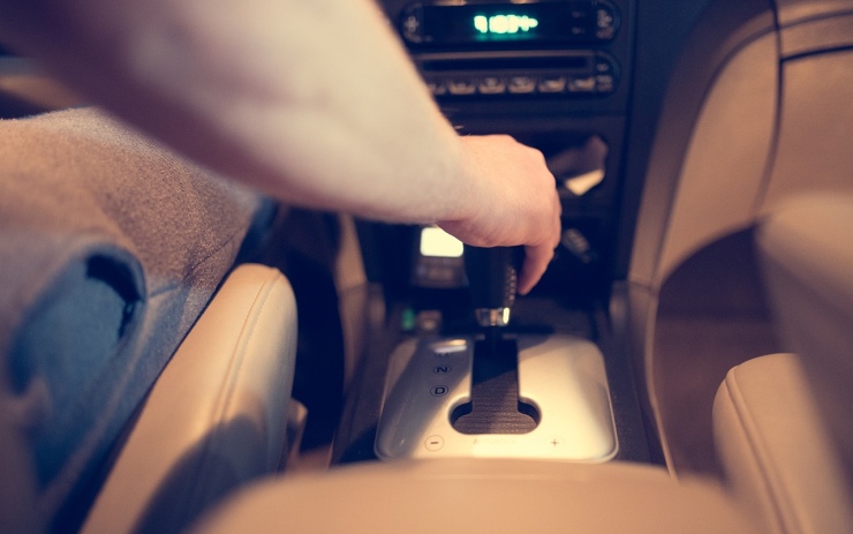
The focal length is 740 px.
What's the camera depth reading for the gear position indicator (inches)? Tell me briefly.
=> Maybe 17.7 inches.
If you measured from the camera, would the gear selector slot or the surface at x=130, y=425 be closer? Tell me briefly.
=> The surface at x=130, y=425 is closer.
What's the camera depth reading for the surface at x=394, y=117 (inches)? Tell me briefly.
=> The camera is 9.4 inches from the surface at x=394, y=117.
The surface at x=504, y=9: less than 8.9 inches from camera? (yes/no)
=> No.
